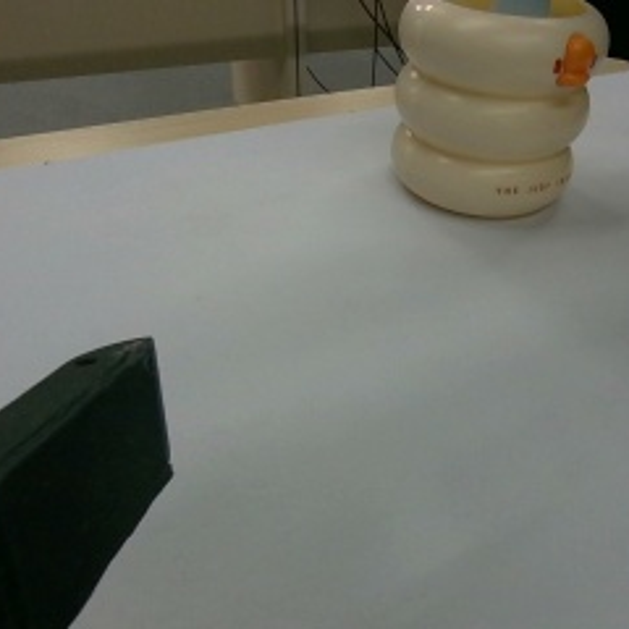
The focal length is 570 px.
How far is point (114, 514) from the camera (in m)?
0.073
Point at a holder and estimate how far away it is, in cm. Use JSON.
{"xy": [491, 111], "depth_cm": 26.9}
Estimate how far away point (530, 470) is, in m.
0.191
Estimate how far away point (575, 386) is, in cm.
22.2
